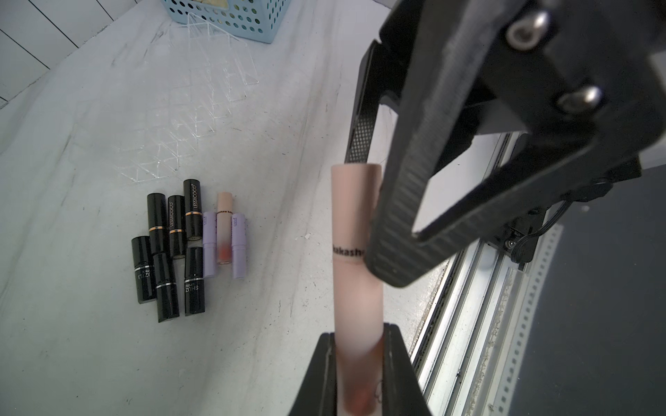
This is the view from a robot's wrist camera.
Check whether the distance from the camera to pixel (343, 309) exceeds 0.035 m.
Yes.
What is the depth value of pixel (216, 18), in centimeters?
36.9 cm.
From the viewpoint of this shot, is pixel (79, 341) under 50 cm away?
Yes.
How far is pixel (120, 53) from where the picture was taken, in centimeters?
38.5 cm.
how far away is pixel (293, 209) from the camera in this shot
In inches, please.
12.9 in.
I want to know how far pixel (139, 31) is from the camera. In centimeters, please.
40.1 cm.
